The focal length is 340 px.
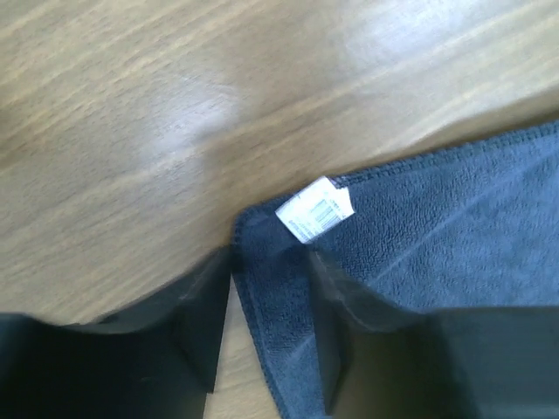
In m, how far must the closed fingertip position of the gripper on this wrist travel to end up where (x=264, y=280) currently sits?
0.015

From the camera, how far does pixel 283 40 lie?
125 mm

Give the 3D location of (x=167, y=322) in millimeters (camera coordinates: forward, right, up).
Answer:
(70, -24, -22)

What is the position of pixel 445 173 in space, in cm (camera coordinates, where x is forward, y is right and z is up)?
(14.1, 6.8, 1.7)

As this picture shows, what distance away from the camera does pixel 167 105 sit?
0.130 meters

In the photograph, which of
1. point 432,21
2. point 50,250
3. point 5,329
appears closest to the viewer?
point 5,329

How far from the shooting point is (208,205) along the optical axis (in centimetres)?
14.4

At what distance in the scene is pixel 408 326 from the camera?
0.132ft

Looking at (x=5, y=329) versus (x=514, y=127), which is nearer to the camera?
(x=5, y=329)

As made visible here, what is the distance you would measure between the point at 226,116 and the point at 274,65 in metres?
0.027

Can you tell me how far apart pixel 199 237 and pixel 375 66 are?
0.099 meters

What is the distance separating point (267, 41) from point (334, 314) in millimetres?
100

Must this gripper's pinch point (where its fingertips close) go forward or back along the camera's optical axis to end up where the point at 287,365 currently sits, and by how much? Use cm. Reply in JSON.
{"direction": "forward", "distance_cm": 2.2}

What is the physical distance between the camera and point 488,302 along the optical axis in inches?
6.48

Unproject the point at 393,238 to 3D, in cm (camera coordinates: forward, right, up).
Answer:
(15.0, 4.9, -1.1)

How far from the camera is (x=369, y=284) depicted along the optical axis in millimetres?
157

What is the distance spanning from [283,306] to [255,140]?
3.01 inches

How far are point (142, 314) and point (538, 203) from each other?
164mm

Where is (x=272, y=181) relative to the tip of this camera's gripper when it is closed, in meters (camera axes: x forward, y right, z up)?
(-0.007, 0.002, 0.030)

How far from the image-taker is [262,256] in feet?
0.492

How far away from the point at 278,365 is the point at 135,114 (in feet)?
0.436

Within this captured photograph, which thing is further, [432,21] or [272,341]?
[272,341]

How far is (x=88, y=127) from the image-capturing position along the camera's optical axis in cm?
13.1

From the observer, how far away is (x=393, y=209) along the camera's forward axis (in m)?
0.146

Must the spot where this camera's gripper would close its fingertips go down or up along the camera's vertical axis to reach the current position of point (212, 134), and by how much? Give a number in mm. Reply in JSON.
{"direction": "up", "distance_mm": 48}

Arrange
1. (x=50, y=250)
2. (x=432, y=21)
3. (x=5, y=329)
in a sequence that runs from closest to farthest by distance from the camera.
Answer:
1. (x=5, y=329)
2. (x=432, y=21)
3. (x=50, y=250)
